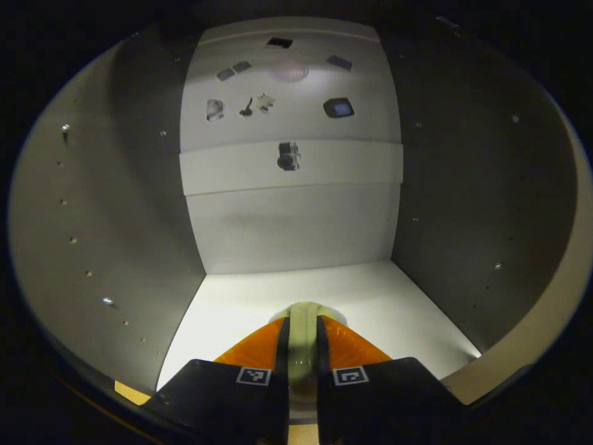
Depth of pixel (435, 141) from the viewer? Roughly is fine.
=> 196 millimetres
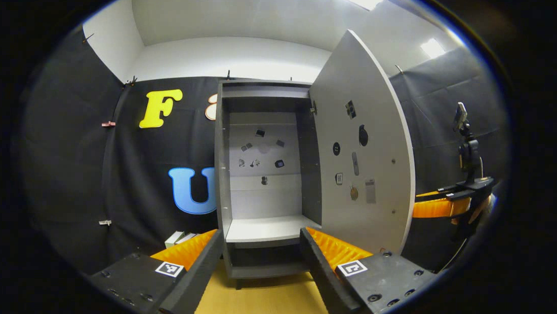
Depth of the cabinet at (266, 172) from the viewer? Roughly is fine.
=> 798 millimetres
